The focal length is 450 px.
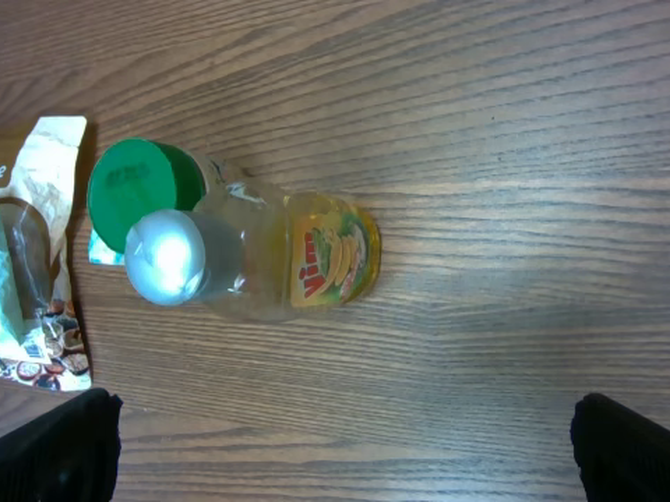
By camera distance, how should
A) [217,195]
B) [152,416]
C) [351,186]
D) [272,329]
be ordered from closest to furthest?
1. [217,195]
2. [351,186]
3. [272,329]
4. [152,416]

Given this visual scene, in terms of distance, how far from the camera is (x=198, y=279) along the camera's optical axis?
0.462 feet

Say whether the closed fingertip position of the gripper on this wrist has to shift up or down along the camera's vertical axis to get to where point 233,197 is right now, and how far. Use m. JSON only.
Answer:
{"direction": "up", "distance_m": 0.054}

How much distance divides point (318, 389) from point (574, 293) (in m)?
0.167

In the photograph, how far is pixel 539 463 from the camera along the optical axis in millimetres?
244

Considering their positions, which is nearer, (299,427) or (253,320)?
(253,320)

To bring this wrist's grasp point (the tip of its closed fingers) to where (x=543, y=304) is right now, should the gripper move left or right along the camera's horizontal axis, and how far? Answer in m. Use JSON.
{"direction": "right", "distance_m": 0.111}

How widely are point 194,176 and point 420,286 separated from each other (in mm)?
146

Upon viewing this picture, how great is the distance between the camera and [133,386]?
1.190 ft

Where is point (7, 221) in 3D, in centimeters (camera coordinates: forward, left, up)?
(35.1, 24.6, 2.3)

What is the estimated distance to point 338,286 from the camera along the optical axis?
0.234 m

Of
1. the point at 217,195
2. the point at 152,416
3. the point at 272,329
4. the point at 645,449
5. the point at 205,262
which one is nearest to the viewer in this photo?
the point at 645,449

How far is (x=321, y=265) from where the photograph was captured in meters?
0.207

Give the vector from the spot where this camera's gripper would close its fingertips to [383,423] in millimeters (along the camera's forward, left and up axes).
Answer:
(186, -26, -73)

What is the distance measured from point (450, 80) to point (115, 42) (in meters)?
0.277

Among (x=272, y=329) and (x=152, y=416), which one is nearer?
(x=272, y=329)

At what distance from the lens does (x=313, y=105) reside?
0.990 feet

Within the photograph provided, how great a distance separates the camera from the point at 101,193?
26.4 cm

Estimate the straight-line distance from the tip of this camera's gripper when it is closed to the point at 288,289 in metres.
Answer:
0.094

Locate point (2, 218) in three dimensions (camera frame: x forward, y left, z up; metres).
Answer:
(0.350, 0.250, 0.025)

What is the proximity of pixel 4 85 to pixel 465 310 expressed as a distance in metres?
0.454

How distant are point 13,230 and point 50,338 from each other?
8.7 centimetres

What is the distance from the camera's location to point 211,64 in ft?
1.099

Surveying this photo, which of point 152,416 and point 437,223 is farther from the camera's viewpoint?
point 152,416

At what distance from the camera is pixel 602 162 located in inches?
9.19

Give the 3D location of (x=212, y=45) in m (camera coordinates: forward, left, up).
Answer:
(0.335, 0.089, 0.151)
